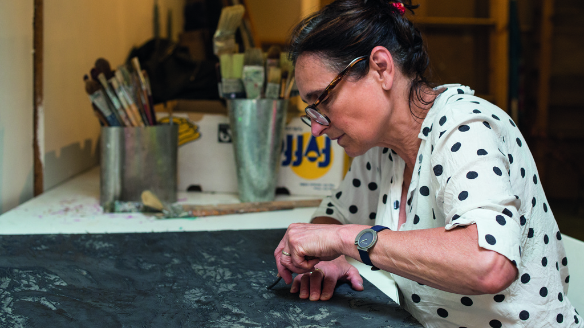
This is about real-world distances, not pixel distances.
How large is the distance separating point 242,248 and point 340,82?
0.43m

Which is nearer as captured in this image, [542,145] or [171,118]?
[171,118]

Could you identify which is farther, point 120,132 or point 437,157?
point 120,132

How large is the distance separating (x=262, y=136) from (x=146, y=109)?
14.0 inches

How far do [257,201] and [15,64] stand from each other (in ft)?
2.68

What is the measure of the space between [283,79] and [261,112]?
0.13m

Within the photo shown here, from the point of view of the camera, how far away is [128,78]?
4.33 ft

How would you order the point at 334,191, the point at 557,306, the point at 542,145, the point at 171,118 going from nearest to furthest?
the point at 557,306 → the point at 334,191 → the point at 171,118 → the point at 542,145

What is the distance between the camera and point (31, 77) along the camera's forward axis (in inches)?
55.8

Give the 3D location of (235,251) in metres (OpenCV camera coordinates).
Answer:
(-0.12, 0.19, 0.99)

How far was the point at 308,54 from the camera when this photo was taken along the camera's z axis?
0.85 m

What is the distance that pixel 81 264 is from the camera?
2.94 ft

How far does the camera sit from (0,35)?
1.22 meters

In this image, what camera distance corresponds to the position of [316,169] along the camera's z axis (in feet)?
5.13

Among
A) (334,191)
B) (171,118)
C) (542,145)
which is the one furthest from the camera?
(542,145)

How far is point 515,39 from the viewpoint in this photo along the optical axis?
3277 mm

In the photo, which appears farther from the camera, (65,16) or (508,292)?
(65,16)

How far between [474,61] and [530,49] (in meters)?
0.82

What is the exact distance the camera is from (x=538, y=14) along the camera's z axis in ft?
12.0

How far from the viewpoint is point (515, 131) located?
79cm

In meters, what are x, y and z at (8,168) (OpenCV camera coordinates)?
(-0.82, 0.01, 1.31)

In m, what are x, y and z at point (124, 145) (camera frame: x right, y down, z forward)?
(-0.49, -0.05, 1.32)

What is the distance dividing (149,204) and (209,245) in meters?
0.36
